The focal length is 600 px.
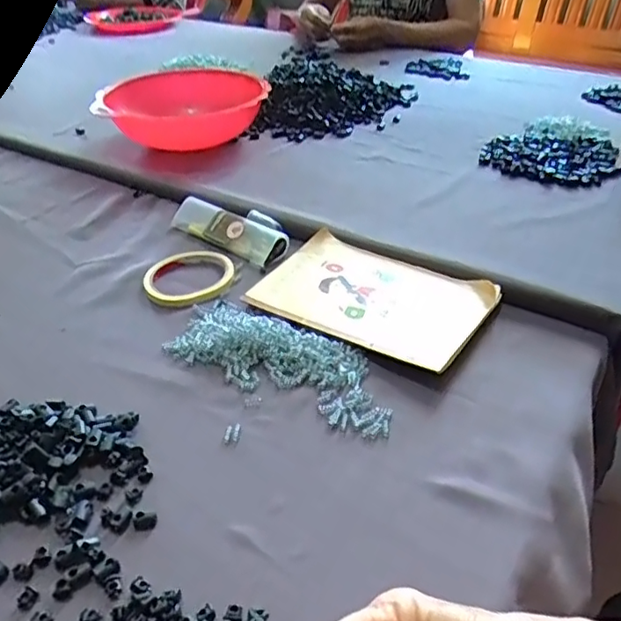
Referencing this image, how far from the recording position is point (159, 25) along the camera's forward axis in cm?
180.7

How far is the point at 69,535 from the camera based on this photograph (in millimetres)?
373

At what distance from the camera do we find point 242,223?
68.3 centimetres

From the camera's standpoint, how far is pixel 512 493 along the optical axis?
403 mm

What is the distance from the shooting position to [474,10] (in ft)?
4.59

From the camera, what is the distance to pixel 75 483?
41.1 centimetres

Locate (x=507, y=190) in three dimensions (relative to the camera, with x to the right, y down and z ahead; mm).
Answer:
(255, -155, 772)

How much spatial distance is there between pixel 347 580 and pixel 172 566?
0.10 metres

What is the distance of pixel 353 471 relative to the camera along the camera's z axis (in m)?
0.42

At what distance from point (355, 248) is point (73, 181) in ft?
1.49

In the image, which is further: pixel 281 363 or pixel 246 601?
pixel 281 363

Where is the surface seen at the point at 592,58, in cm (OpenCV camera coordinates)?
(105.7, -94.5, 224.4)

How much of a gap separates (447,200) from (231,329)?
1.186 feet

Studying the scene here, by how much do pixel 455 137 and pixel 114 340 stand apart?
2.049ft

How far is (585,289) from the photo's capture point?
0.57 metres

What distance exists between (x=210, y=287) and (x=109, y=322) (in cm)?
10.6

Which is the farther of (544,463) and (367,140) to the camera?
(367,140)

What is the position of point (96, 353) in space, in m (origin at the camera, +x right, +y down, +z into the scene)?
(-0.193, 0.038, 0.538)

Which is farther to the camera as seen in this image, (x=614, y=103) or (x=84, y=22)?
(x=84, y=22)

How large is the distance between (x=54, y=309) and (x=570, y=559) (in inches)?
19.63

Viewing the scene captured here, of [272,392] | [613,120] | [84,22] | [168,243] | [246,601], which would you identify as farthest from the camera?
[84,22]

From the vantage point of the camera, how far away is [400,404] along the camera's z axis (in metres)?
0.47

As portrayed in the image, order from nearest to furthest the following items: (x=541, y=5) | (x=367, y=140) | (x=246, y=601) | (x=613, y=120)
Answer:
(x=246, y=601), (x=367, y=140), (x=613, y=120), (x=541, y=5)
